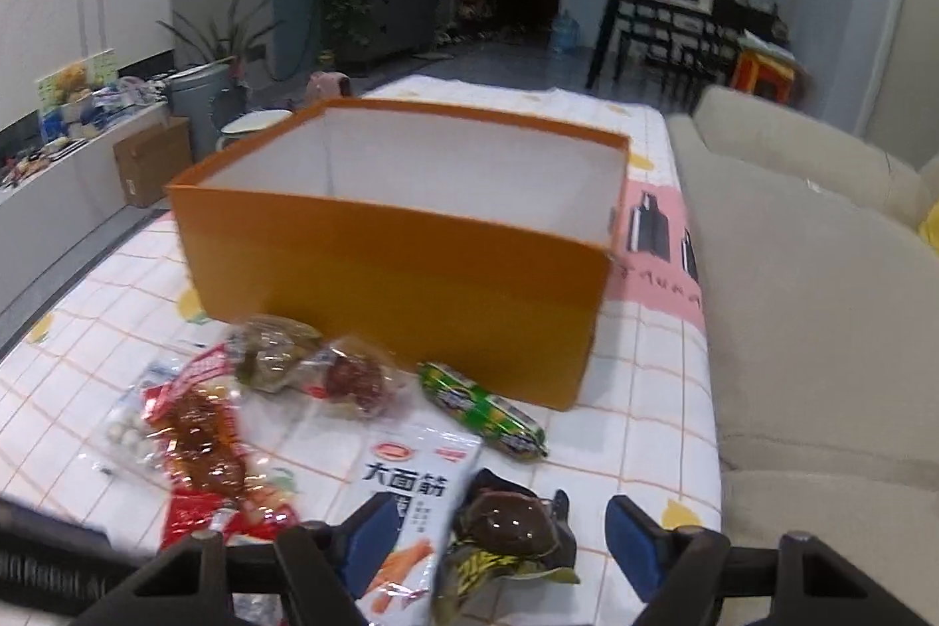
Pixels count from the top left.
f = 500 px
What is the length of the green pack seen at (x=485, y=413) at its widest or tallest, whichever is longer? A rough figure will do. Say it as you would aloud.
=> nine centimetres
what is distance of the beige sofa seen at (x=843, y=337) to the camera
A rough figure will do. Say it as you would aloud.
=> forty-one centimetres
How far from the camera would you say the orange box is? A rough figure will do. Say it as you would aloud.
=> twenty-six centimetres
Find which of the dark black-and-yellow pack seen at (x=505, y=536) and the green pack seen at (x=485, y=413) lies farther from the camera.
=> the green pack
